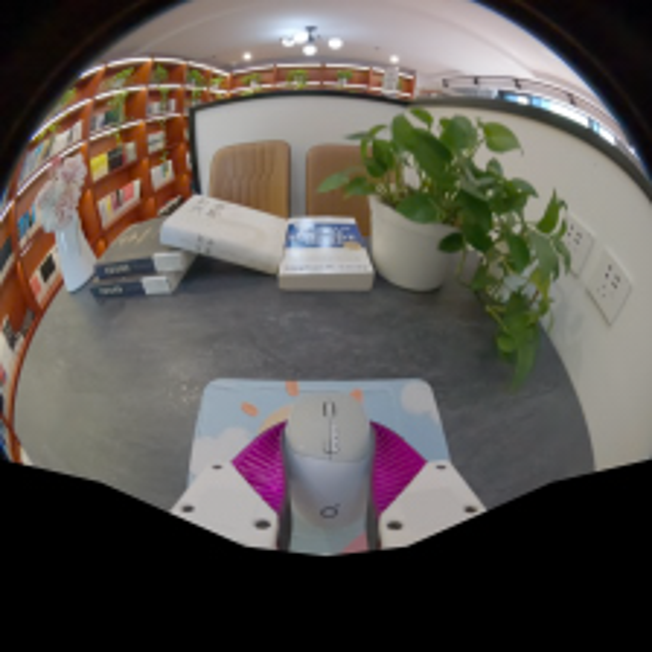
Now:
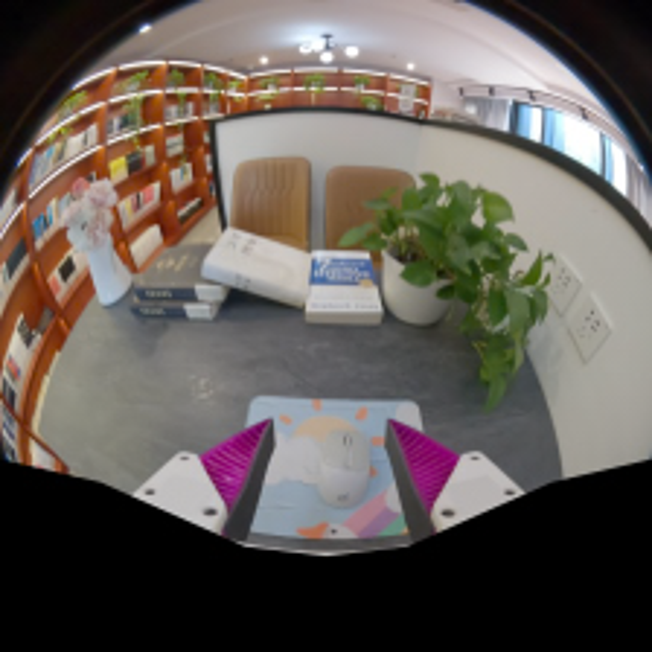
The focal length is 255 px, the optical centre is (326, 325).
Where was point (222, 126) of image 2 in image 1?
[201, 114]
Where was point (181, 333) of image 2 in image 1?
[137, 310]
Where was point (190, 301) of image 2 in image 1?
[149, 274]
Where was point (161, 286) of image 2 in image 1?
[120, 260]
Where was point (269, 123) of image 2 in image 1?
[248, 109]
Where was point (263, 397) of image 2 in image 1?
[222, 380]
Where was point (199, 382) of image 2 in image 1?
[148, 365]
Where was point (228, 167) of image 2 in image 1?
[206, 155]
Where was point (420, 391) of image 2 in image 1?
[429, 367]
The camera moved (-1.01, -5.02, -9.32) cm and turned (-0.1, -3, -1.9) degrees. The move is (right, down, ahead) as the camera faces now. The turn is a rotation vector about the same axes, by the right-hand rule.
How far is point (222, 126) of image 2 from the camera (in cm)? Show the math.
Same point in image 1: (201, 114)
Lens distortion: too large to triangulate
Depth: about 96.9 cm
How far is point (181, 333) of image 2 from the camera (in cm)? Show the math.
Same point in image 1: (137, 310)
Lens distortion: too large to triangulate
Depth: about 44.6 cm
